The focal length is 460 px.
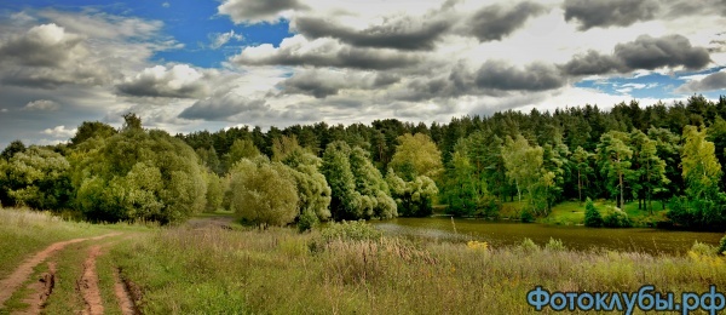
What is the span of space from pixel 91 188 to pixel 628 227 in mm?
55682

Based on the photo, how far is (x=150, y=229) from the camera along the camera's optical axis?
30078 mm

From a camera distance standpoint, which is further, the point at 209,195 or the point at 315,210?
the point at 209,195

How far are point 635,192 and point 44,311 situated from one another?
214 feet

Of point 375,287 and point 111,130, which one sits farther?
point 111,130

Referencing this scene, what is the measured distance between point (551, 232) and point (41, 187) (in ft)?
167

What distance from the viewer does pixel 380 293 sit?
29.6ft

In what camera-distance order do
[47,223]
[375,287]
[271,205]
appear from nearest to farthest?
[375,287] → [47,223] → [271,205]

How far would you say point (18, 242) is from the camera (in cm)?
1642

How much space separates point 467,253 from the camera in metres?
16.5

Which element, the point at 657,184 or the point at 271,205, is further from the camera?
the point at 657,184

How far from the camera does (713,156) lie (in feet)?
172

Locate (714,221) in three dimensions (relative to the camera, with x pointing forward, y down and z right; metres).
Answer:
(50.22, 7.01, 38.78)

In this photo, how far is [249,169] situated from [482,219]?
116ft

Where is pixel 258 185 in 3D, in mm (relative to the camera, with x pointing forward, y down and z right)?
(44312, 2768, -10188)

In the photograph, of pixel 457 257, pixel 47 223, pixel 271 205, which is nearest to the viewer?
pixel 457 257

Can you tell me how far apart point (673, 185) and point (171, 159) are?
6135cm

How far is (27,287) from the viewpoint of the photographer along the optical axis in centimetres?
1056

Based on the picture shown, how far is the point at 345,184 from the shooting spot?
6291 cm

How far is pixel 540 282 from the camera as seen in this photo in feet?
38.5

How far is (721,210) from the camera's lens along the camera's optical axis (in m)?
49.7

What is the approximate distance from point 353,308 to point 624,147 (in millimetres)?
62063

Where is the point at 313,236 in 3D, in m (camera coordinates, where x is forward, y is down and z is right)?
(19.09, 3.32, -2.06)
